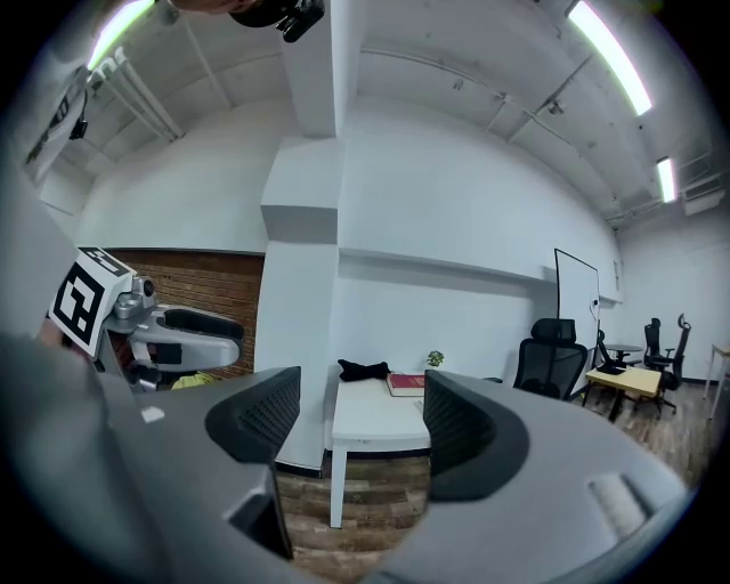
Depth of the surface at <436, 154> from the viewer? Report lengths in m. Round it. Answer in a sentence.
The camera is separated from the surface at <436, 154> by 1.04 m.
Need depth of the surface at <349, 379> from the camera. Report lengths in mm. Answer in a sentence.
From the viewpoint of this photo, the surface at <349, 379> is 829 mm away.
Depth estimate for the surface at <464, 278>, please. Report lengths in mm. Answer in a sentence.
The depth of the surface at <464, 278> is 1128 mm.
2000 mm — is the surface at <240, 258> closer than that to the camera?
yes
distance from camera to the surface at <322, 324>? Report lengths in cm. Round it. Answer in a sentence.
From where the picture was taken, the surface at <322, 324> is about 86 cm away.
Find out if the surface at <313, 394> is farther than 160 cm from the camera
no
